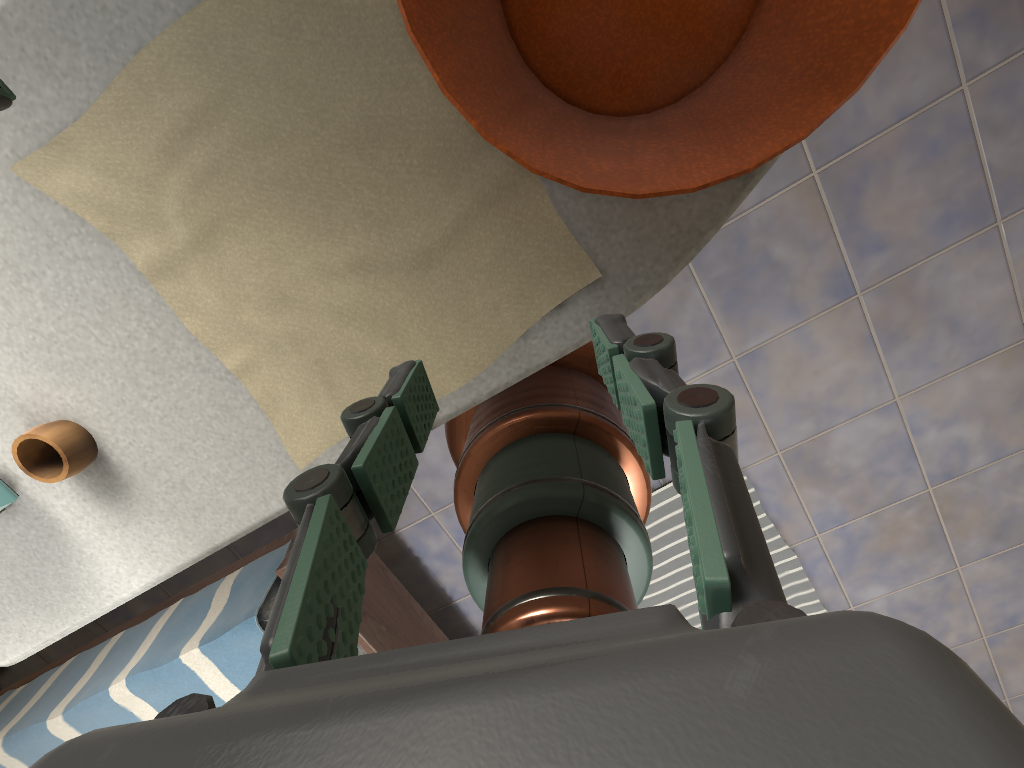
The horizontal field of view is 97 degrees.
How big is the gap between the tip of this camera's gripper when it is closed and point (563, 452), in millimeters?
599

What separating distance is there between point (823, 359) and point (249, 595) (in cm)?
152.9

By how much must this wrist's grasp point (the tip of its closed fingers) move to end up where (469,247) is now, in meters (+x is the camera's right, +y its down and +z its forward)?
(-0.029, -0.095, 0.146)

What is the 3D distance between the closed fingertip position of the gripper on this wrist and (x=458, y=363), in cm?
18.0

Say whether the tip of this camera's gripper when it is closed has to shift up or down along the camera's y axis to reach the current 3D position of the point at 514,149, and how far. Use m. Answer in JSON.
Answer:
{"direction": "up", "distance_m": 0.118}

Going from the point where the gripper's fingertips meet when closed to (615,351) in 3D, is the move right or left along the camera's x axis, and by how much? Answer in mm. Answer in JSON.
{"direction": "right", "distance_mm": 34}

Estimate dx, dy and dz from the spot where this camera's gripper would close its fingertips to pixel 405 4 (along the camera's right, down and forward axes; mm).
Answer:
(-48, -174, 38)

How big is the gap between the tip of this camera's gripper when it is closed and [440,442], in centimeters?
121.9

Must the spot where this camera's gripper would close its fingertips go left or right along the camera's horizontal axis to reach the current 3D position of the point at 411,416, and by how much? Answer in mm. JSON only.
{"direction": "left", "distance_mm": 35}

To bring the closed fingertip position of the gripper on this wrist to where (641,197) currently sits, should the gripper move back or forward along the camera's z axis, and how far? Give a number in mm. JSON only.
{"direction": "forward", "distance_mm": 62}

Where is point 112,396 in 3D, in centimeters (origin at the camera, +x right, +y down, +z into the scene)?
(-32.0, 1.0, 36.7)

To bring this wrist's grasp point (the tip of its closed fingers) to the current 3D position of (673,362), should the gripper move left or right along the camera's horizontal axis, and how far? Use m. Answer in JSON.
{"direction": "right", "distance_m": 0.050}

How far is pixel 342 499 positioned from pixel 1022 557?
2.14m

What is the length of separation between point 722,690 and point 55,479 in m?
0.51

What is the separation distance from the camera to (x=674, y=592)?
1.51 meters

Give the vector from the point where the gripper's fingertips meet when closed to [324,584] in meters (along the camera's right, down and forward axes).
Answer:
(-0.037, 0.040, -0.078)

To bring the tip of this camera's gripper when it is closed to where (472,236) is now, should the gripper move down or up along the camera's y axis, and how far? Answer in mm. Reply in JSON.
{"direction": "up", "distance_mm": 102}

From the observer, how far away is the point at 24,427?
380 millimetres

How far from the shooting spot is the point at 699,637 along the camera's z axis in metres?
0.04

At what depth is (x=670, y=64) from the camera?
10.71 inches
